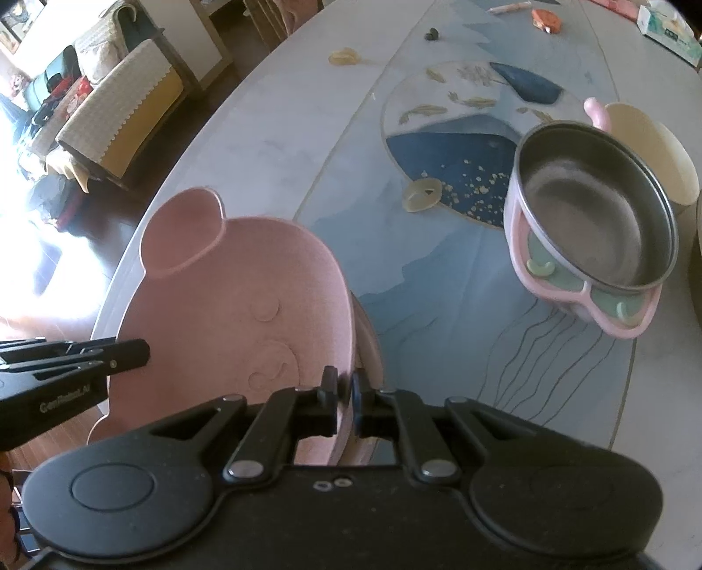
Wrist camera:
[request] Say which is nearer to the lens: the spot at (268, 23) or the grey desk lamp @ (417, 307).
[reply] grey desk lamp not found
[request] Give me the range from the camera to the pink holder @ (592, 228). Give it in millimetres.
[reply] 184 mm
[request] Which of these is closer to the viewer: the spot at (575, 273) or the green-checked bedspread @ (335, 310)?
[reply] not in the image
